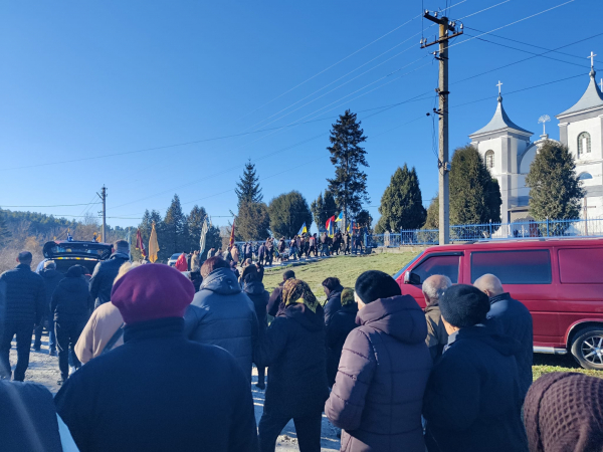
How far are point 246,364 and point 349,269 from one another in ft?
55.3

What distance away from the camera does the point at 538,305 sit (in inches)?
260

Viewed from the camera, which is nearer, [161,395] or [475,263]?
[161,395]

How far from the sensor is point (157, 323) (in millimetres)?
1728

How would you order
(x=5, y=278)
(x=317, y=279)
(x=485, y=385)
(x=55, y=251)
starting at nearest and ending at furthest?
(x=485, y=385) < (x=5, y=278) < (x=55, y=251) < (x=317, y=279)

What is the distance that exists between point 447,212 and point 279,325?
1032 centimetres

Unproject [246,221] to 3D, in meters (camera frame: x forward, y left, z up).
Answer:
(48.97, 6.53, 0.54)

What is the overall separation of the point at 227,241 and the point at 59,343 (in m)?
48.6

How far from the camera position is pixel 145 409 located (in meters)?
1.54

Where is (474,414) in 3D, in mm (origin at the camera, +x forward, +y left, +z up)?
(2334, -985, -1071)

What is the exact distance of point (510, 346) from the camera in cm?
249

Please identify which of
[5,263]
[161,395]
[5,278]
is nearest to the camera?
[161,395]

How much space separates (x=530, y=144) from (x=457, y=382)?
54348 millimetres

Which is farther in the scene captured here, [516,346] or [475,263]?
[475,263]

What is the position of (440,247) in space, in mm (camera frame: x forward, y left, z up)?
(7328, -2483, -385)

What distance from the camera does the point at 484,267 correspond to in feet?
22.7

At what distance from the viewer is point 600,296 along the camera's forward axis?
20.3ft

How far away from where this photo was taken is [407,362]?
7.98 feet

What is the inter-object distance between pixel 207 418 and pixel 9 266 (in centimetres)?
3398

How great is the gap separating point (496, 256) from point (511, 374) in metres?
4.93

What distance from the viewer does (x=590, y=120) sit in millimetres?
41406

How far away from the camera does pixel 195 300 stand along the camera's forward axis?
3.54 m

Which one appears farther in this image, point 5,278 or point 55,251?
point 55,251
